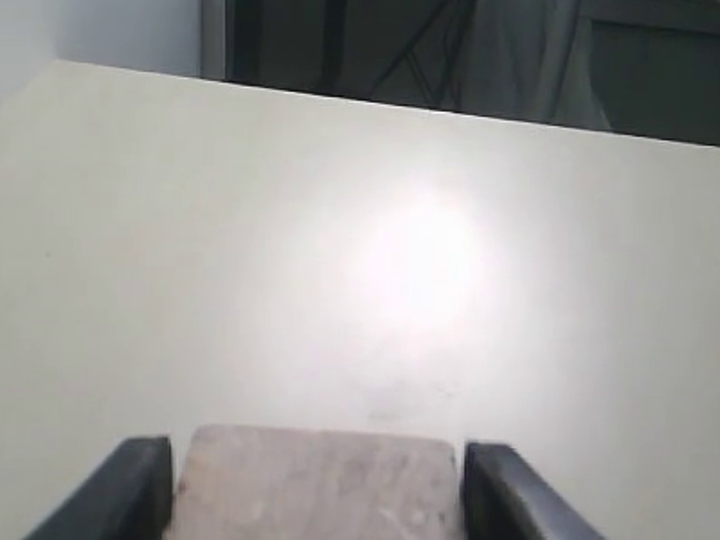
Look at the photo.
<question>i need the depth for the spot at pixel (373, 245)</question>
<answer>I'd estimate 64.6 cm.</answer>
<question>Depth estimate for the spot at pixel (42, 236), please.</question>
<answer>The spot at pixel (42, 236) sits about 60.5 cm away.</answer>
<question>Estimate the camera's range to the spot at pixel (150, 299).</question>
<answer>Approximately 55.9 cm.</answer>
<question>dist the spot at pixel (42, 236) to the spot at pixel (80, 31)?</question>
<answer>roughly 42.0 cm</answer>
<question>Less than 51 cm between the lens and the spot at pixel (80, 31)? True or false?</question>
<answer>false</answer>
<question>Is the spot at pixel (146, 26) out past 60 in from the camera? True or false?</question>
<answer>false</answer>
